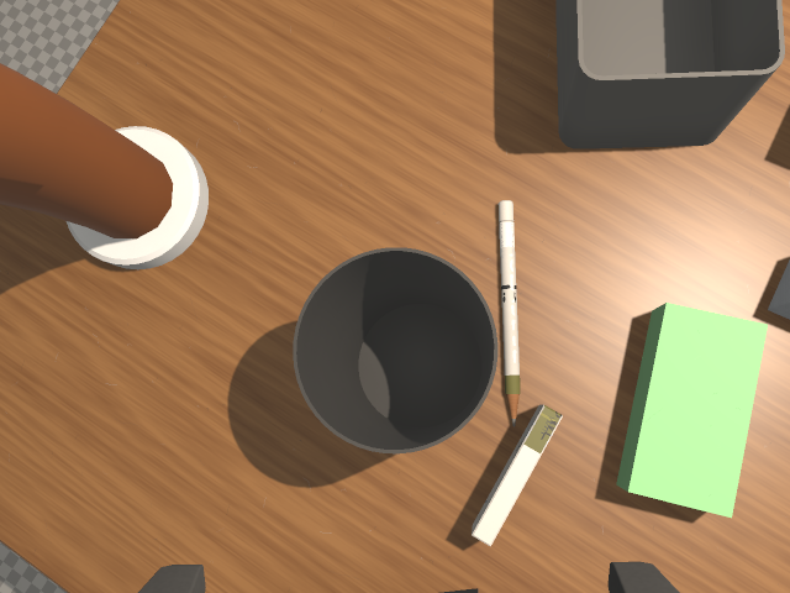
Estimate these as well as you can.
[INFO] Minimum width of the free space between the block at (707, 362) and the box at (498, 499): 41 millimeters
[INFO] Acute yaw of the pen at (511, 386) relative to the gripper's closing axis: 90°
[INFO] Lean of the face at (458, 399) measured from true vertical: 90°
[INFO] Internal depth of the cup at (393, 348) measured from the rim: 138 millimeters
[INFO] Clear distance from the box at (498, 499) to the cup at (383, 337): 31 millimeters
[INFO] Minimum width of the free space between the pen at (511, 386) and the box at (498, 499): 6 millimeters
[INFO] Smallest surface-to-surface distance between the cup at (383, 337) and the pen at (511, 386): 11 millimeters
